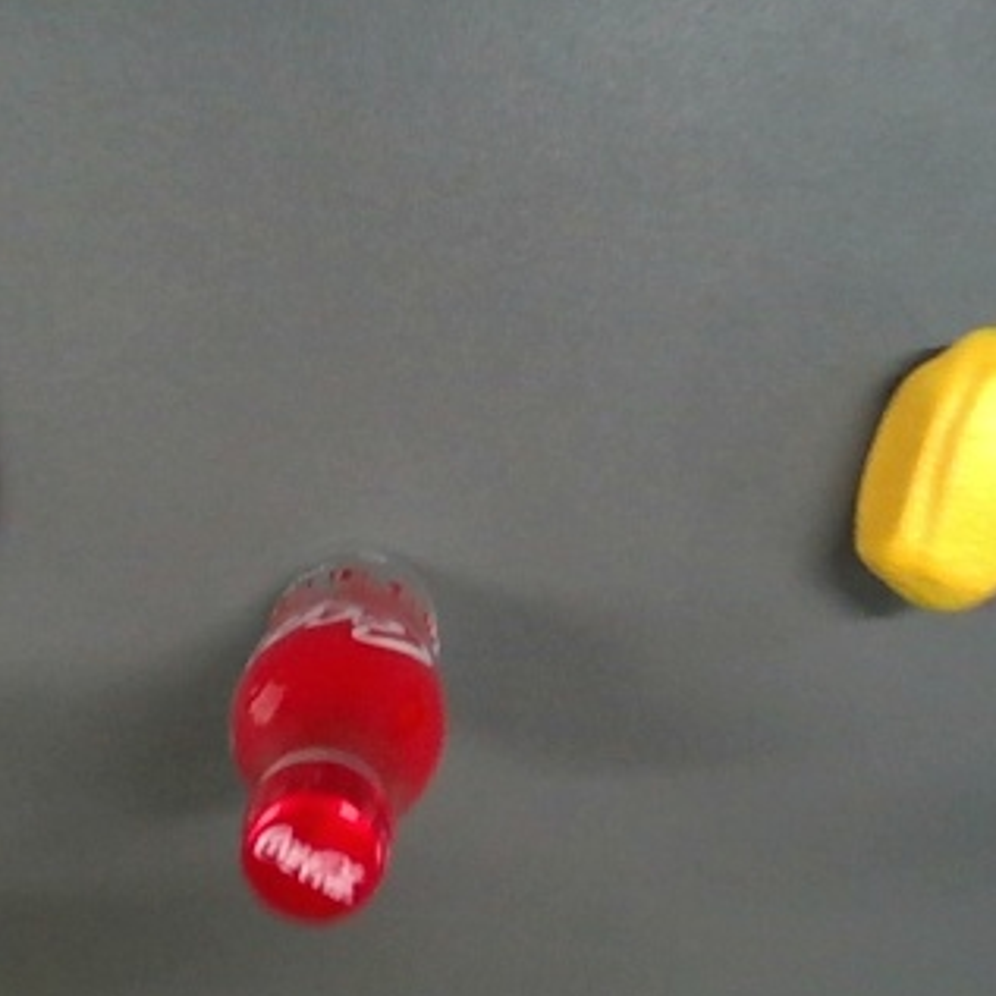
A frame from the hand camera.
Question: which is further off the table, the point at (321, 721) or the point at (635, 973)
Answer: point at (321, 721)

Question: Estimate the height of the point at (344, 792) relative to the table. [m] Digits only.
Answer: 0.173

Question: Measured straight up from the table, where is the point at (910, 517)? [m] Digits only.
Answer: 0.036

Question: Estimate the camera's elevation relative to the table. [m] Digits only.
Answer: 0.384

